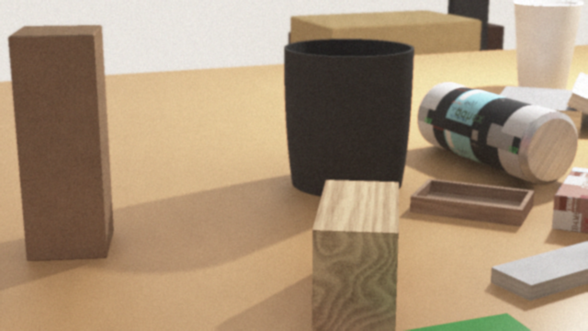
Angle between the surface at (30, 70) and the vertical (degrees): 0°
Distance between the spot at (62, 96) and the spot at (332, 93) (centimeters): 18 centimetres
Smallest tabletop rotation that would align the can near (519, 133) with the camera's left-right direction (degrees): 64°
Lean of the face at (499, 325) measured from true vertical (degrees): 90°
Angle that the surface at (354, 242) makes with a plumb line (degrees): 0°
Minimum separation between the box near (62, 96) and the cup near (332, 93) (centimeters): 14 centimetres
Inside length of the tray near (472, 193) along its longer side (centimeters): 7 centimetres
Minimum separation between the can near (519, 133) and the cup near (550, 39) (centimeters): 20 centimetres
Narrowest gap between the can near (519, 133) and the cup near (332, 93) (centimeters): 5 centimetres
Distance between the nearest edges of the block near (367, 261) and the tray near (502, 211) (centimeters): 10 centimetres
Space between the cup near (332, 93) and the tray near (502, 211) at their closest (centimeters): 2 centimetres
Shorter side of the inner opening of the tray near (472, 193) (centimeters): 4 centimetres
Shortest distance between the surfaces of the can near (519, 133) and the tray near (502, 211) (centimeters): 4 centimetres
